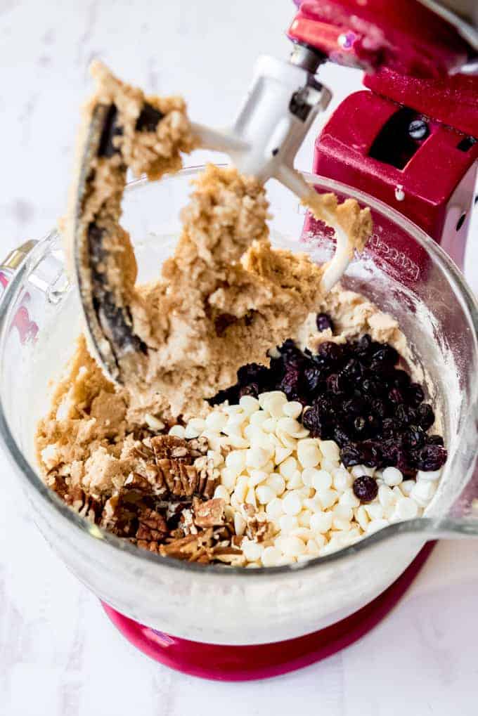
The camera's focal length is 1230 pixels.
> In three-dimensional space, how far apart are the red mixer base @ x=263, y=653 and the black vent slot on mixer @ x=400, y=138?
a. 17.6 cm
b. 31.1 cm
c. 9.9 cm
b.
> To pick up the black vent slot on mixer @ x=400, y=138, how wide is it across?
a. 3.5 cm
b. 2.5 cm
b.
